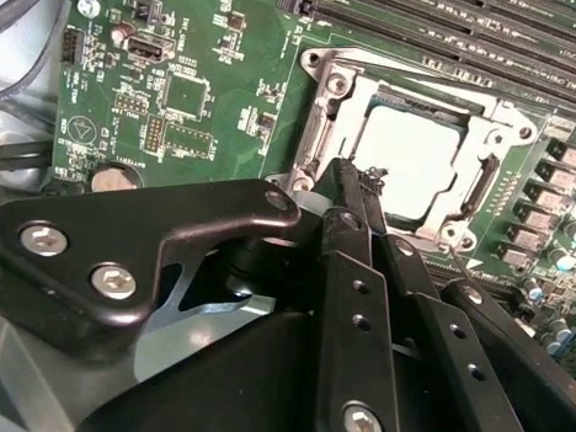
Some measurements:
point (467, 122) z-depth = 19.6 cm
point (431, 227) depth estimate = 21.4 cm
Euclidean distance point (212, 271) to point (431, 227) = 13.4 cm
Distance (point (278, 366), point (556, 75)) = 17.2 cm
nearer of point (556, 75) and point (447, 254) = point (556, 75)
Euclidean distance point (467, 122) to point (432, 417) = 14.7 cm
